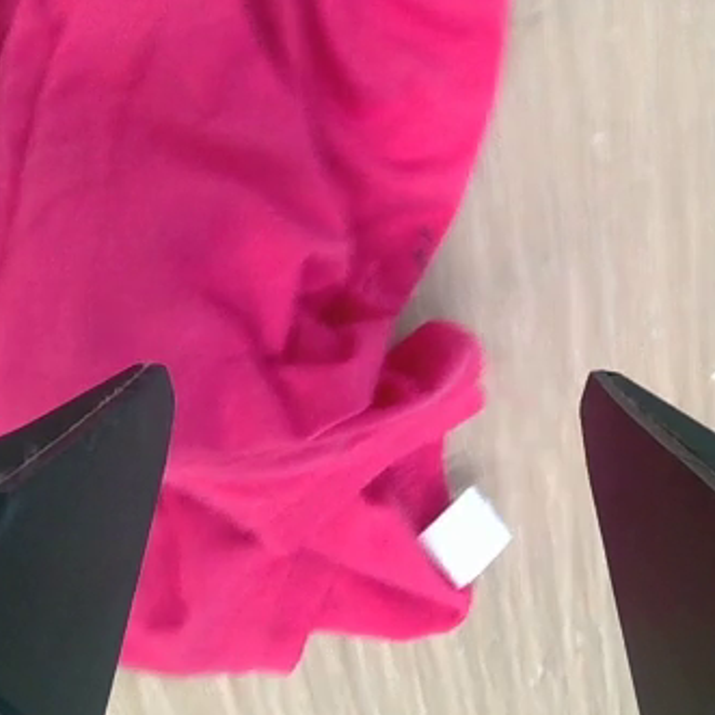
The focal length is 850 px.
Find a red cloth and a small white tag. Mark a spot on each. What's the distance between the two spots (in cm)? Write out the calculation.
Red cloth: pixel (191, 195), depth ≈ 21.1 cm
Small white tag: pixel (467, 532), depth ≈ 31.9 cm
Offset across the image ≈ 14.1 cm
Depth offset = 31.9 − 21.1 = 10.8 cm
Distance = √(offset across the image² + depth offset²) = √(14.1² + 10.8²) = 17.8 cm
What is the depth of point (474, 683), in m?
0.389
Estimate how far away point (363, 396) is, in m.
0.225
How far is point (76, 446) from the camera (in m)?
0.103
